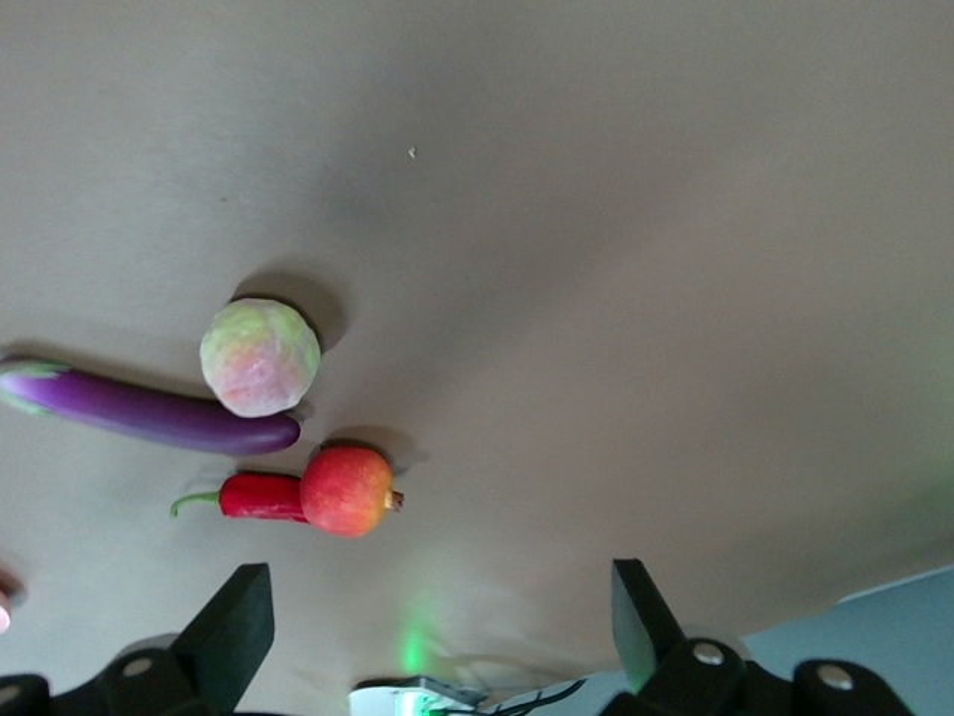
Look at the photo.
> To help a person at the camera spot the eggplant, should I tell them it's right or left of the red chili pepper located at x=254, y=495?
left
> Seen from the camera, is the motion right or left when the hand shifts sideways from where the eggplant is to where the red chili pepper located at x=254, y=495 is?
right
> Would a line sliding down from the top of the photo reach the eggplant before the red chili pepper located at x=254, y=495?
yes
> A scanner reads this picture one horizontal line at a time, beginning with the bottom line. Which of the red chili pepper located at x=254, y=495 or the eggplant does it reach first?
the red chili pepper
